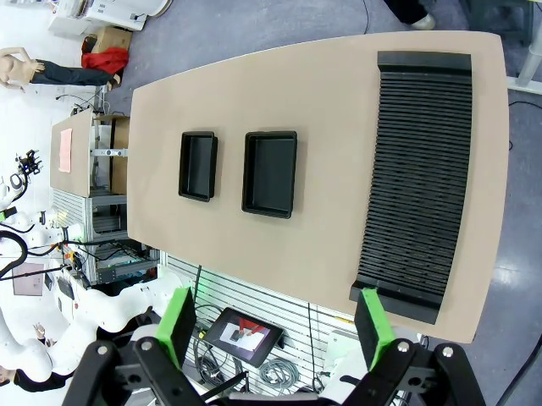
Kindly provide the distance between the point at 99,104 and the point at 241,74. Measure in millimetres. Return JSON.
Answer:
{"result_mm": 3228}
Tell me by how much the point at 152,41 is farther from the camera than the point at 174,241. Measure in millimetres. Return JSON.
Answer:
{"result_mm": 1487}
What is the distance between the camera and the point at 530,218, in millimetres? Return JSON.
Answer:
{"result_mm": 985}
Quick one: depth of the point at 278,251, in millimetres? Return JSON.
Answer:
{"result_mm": 716}
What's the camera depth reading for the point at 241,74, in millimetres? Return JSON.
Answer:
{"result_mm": 737}
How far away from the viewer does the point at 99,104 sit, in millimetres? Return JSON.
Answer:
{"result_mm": 3103}
